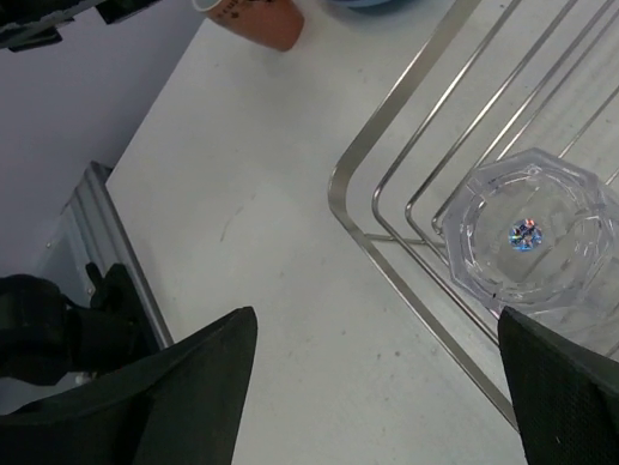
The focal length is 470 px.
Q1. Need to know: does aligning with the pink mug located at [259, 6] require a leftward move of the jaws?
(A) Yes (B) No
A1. (A)

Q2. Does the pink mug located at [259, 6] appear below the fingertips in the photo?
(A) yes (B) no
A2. (B)

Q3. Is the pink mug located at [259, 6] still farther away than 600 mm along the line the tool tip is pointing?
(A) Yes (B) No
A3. (B)

